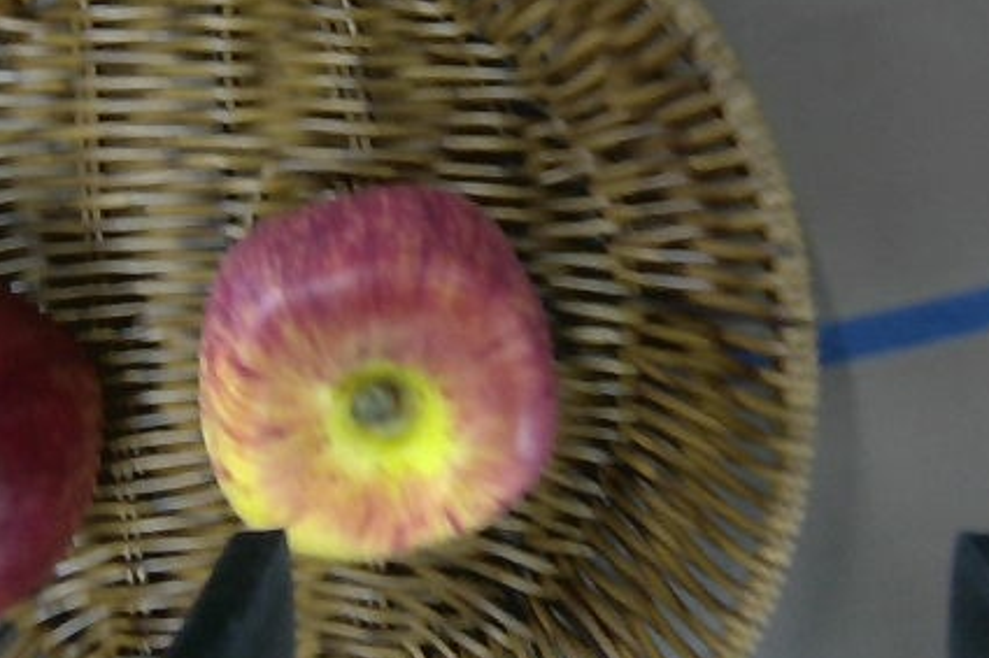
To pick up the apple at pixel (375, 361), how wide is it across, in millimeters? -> 71 millimeters.
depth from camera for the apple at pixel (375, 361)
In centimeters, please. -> 20.3 centimeters.
